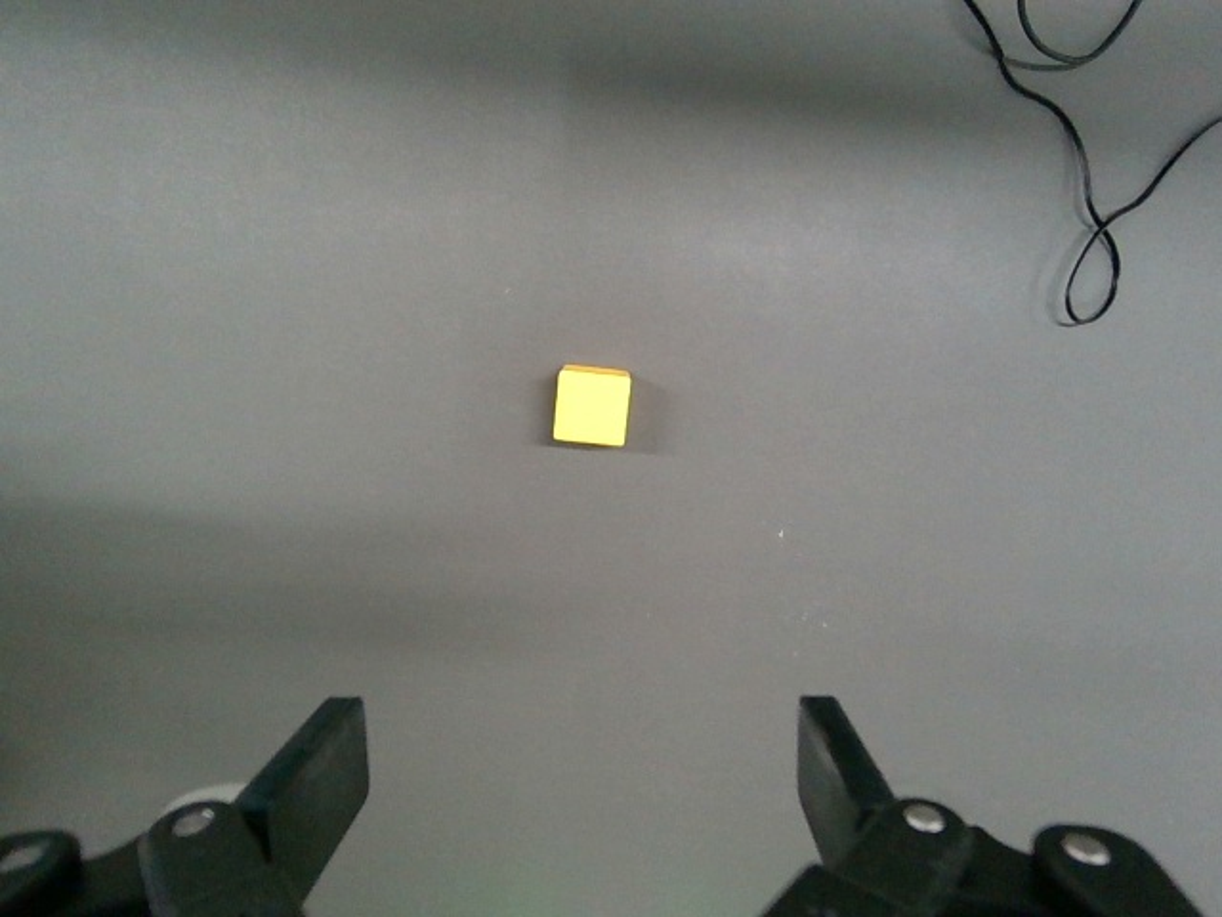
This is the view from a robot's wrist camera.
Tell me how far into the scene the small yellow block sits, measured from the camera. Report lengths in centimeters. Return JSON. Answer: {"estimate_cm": 52.0}
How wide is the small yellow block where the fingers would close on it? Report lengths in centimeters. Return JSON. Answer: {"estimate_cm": 5.0}
